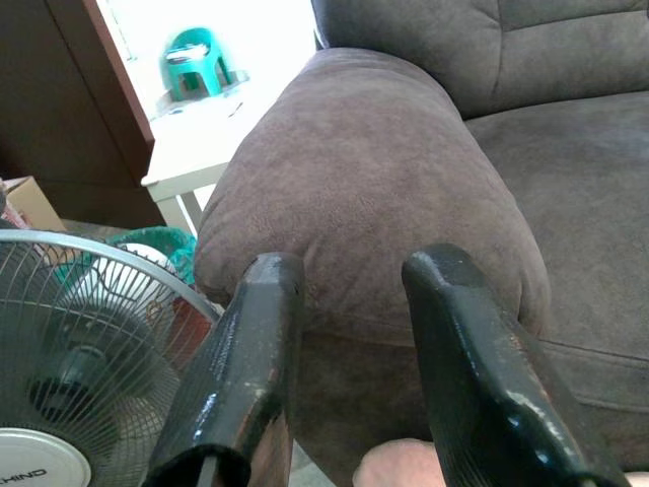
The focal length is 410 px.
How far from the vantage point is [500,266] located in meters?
0.270

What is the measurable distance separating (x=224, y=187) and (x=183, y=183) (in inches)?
26.68

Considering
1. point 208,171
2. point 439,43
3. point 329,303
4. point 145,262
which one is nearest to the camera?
point 329,303

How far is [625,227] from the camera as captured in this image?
1.248ft

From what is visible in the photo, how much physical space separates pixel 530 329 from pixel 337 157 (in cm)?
18.6

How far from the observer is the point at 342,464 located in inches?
18.10

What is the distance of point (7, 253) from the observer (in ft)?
1.012

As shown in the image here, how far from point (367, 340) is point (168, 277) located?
17.0 centimetres

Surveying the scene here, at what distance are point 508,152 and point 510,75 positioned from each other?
0.209m

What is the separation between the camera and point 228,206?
0.932 ft

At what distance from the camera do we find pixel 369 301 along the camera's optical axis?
10.40 inches

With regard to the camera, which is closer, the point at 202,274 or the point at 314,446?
the point at 202,274

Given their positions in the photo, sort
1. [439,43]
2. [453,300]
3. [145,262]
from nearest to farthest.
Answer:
1. [453,300]
2. [145,262]
3. [439,43]

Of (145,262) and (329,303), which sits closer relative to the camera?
(329,303)

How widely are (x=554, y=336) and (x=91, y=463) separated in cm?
38.3

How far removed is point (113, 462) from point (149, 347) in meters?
0.097

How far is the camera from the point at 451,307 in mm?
72

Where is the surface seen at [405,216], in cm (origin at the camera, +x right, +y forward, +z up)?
(5.0, 26.5, 1.4)

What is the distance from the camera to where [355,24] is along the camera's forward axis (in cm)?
68.4

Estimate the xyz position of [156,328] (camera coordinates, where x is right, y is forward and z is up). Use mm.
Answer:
(-158, 376, -84)

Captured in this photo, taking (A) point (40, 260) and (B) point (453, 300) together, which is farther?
(A) point (40, 260)

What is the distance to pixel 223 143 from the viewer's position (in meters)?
1.029

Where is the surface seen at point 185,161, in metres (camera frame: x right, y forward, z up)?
(-0.340, 0.973, 0.180)
